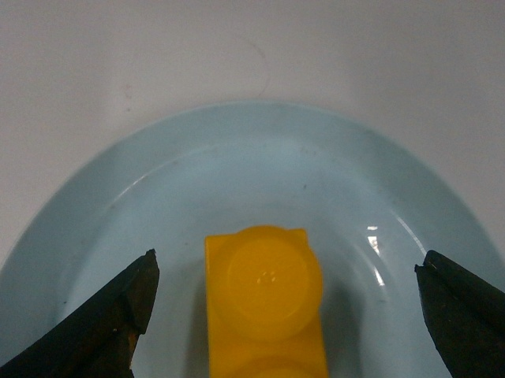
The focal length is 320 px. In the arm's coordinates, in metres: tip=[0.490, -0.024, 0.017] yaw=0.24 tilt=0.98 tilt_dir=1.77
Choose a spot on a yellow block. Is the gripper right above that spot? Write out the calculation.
Yellow block: pixel (264, 303)
Where the gripper would land: (287, 269)
Gap right in the picture ≈ -0.008 m
Gap up in the picture ≈ -0.012 m
Picture right, in the arm's axes = (cos(yaw), sin(yaw)) = (cos(0.24), sin(0.24)) = (0.971, 0.238)
Picture up, in the arm's axes = (-sin(yaw), cos(yaw)) = (-0.238, 0.971)
Move = gap right × picture right + gap up × picture up = -0.008 × (0.971, 0.238) + (-0.012) × (-0.238, 0.971) = (-0.005, -0.014) m
Target = tip + move = (0.490, -0.024) + (-0.005, -0.014) = (0.485, -0.038) m
Distance to move = √((-0.005)² + (-0.014)²) = 0.015 m
Lined up (within 0.02 m)? 0.015 < 0.02, so yes
